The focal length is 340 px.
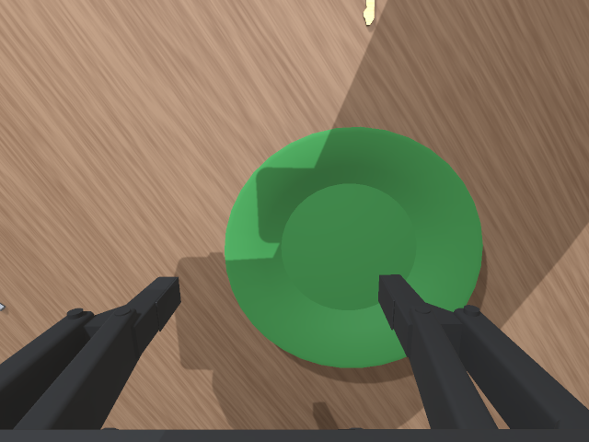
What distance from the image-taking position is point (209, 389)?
0.286 m

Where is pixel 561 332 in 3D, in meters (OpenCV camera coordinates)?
(0.195, 0.081, 0.251)

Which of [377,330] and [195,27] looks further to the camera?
[377,330]

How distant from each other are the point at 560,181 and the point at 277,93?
0.192 m

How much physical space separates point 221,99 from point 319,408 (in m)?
0.250

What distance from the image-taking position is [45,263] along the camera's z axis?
0.267m

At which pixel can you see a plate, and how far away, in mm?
[346,237], 240 mm

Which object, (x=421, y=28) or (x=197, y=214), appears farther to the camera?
(x=197, y=214)

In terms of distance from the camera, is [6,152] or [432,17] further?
[6,152]

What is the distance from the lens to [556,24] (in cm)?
20.2

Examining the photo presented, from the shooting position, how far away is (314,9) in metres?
0.209

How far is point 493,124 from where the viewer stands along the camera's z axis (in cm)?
21.8

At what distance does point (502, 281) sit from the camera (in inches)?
9.62

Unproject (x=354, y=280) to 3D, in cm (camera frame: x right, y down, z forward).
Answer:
(4.3, 4.3, 24.8)

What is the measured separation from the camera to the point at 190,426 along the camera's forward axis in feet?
0.977

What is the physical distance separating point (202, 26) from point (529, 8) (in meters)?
0.195

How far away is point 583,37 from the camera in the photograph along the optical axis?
0.202 meters

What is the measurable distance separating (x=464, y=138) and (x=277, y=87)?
125 millimetres
